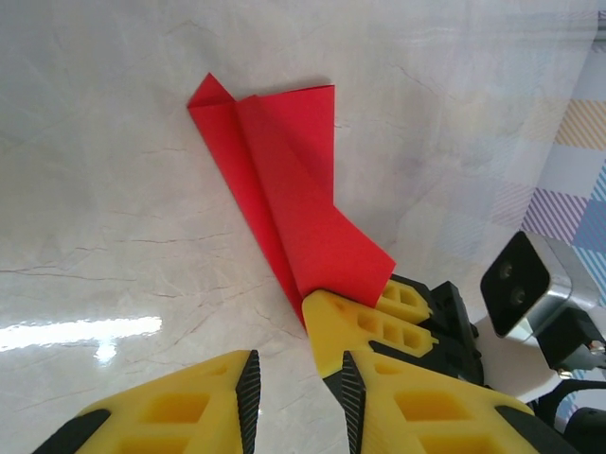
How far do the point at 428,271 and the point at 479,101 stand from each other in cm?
16.4

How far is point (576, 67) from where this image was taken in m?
0.591

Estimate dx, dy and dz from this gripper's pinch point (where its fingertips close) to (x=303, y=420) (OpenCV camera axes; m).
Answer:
(0.003, 0.104, 0.175)

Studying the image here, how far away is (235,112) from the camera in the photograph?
0.470 feet

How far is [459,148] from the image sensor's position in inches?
12.94

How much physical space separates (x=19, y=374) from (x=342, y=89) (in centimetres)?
17.5

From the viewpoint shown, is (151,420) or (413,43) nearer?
(151,420)

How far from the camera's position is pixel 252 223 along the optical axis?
0.554 ft

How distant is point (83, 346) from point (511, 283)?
18.3 cm

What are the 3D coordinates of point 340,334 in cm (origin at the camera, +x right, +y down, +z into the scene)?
(2.0, 4.9, 17.2)

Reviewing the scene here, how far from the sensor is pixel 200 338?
0.168m

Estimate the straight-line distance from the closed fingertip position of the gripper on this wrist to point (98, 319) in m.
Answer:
0.080

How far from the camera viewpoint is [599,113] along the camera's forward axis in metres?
0.636

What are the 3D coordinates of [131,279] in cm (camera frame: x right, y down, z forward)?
(-6.0, 1.9, 13.4)

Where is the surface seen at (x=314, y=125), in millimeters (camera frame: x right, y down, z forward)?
(8, -49, 177)

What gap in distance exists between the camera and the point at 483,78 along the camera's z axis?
320 millimetres

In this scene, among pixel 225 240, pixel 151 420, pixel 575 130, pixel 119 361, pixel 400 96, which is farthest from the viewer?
pixel 575 130

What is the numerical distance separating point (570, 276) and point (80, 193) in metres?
0.188

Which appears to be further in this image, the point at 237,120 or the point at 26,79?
the point at 237,120

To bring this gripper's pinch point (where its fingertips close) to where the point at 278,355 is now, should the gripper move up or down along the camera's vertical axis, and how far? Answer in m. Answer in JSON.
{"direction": "down", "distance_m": 0.040}

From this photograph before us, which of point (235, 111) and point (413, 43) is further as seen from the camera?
point (413, 43)

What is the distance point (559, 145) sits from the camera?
66.5cm

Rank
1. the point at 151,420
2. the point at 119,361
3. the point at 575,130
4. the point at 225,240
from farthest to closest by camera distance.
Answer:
the point at 575,130 > the point at 225,240 > the point at 119,361 > the point at 151,420

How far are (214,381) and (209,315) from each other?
0.326 feet

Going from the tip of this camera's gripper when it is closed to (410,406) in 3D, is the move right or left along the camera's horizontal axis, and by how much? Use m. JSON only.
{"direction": "right", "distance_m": 0.021}

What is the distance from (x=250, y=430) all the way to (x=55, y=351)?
0.079 m

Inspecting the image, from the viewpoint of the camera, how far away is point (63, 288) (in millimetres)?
118
